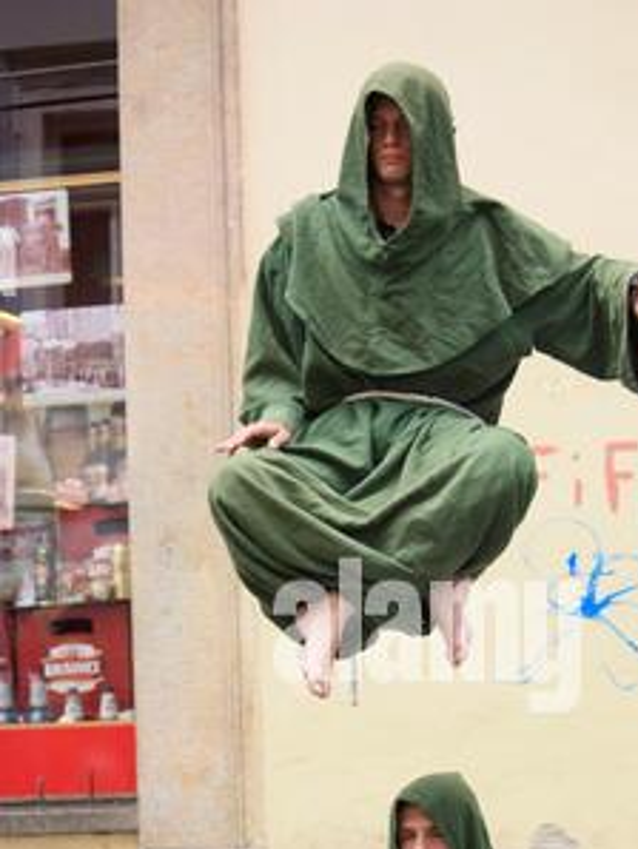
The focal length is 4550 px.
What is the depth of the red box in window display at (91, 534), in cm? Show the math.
Edges: (56, 531), (129, 531)
Physical size: about 25.2 cm
Size in pixels = 129 - 56 = 73 px
Distance from the camera = focal length * physical size / size in pixels = 4550 * 25.2 / 73 = 1570.7 cm
